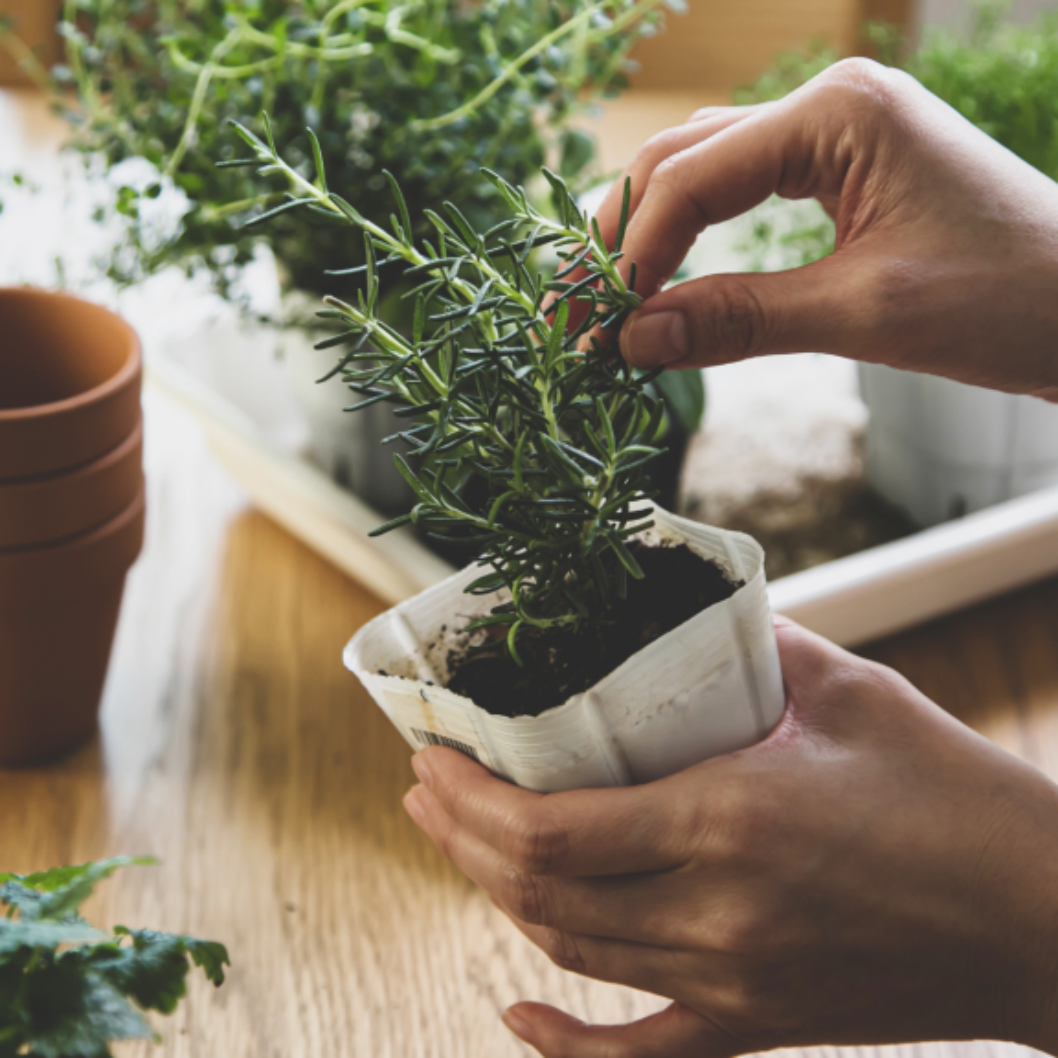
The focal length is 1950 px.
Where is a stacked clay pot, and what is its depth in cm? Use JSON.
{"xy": [17, 518], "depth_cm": 53.0}
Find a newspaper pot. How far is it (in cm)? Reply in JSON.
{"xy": [612, 713], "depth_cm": 42.2}
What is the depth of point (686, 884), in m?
0.446
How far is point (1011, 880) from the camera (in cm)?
45.4
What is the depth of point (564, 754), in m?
0.432
